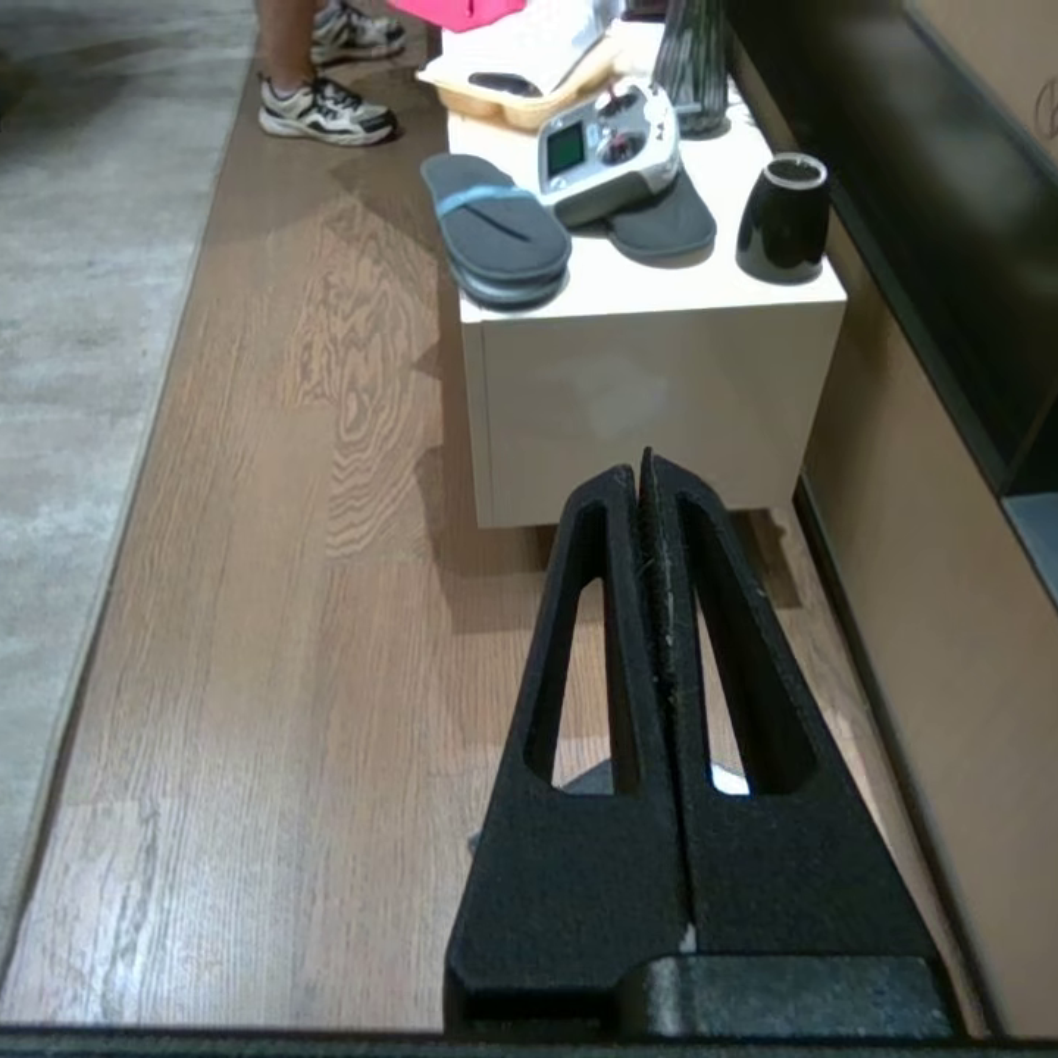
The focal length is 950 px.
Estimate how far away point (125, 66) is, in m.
2.139
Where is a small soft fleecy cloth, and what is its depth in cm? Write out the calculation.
Pixel: (504, 237)
Opposite edges: (446, 242), (549, 210)
Apparent size = √((549 − 446)² + (242 − 210)²) = 108 px
True size ≈ 11.2 cm
Depth = focal length × true size / apparent size = 950 × 11.2 / 108 = 98.5 cm
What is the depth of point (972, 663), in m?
0.839
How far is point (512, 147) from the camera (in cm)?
111.1
